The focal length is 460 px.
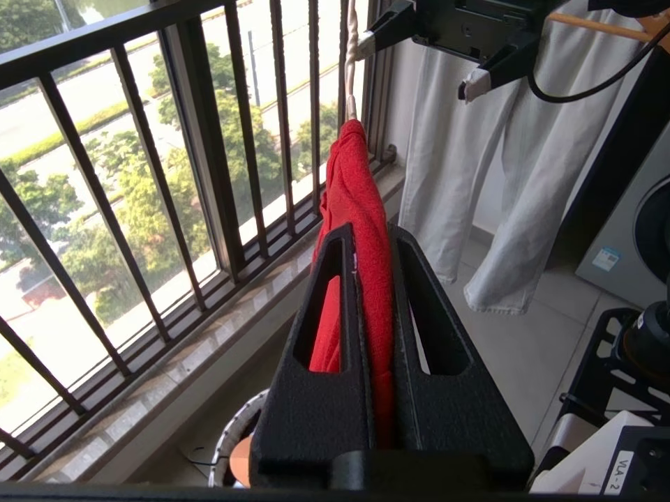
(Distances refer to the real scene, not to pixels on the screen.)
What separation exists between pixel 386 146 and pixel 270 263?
65.5 centimetres

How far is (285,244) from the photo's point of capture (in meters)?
1.44

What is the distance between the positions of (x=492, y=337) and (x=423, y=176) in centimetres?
75.9

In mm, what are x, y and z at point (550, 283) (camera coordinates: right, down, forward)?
(806, 123, 1695)

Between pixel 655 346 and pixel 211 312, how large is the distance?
1021 millimetres

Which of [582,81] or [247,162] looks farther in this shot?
[247,162]

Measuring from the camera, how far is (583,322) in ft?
5.21

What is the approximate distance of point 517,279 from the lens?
1.01 m

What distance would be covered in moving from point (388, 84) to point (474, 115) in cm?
70.4

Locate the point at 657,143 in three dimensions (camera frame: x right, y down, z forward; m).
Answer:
(0.911, -0.303, 1.292)

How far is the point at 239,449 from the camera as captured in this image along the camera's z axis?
0.96m

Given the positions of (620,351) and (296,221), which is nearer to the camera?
(620,351)

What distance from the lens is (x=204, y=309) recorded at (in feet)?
4.11

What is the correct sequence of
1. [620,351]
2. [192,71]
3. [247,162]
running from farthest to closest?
[247,162]
[192,71]
[620,351]

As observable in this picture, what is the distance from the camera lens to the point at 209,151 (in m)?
0.96

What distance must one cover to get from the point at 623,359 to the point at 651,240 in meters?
1.06

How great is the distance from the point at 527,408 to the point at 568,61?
1.03 m

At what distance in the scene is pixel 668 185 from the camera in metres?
1.32

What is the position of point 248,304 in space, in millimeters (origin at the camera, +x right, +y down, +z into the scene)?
(-246, 158, 1334)

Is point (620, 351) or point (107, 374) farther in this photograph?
point (107, 374)

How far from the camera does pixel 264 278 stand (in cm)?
139.6

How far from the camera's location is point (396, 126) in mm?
1645

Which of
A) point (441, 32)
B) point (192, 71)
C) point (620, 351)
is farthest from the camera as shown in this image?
point (192, 71)
